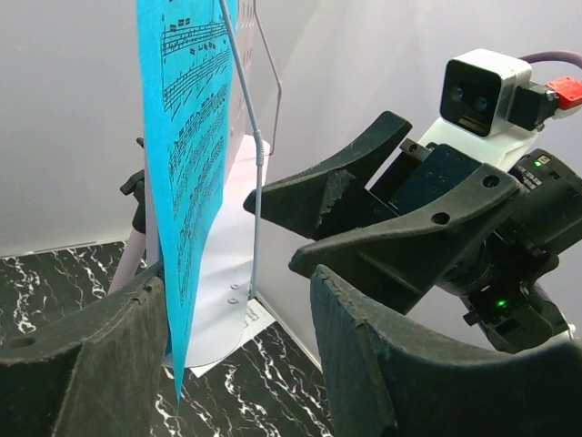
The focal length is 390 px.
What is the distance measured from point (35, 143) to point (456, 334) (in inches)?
34.58

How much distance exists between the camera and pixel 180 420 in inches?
26.07

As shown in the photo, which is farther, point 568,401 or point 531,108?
point 531,108

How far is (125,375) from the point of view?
86mm

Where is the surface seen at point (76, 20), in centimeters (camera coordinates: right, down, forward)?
(-33.9, -31.5, 58.7)

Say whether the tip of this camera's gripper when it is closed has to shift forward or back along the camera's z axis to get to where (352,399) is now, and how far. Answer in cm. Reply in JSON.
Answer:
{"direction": "back", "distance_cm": 5.6}

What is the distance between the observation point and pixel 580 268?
69.3 centimetres

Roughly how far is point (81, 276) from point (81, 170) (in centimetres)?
22.2

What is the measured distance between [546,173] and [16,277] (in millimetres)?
830

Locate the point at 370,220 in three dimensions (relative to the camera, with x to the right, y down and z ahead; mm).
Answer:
(52, 2, 268)

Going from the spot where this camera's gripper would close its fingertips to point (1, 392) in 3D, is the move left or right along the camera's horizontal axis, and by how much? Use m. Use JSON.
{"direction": "left", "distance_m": 0.017}

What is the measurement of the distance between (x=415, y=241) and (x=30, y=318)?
71.1cm

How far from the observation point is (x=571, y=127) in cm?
67.4

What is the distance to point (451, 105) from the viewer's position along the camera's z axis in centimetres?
26.4

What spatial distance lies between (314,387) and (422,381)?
904mm

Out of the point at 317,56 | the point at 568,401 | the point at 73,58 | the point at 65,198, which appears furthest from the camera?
the point at 317,56

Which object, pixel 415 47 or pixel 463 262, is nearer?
pixel 463 262

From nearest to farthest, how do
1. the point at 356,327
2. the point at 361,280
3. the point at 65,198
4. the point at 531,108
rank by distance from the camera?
the point at 356,327, the point at 361,280, the point at 531,108, the point at 65,198

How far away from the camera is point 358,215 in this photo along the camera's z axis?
274 mm

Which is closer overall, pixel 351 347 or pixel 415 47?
pixel 351 347

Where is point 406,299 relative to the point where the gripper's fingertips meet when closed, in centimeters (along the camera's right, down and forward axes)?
(8.2, 2.5, 7.6)

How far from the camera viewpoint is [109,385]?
3.00 inches

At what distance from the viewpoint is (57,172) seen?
72.1 centimetres

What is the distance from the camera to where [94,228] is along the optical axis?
871 mm

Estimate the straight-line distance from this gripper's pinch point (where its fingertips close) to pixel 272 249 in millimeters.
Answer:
911

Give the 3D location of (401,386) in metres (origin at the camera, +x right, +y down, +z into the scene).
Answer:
(0.018, 0.027, 0.065)

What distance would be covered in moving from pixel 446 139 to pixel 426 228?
0.091 m
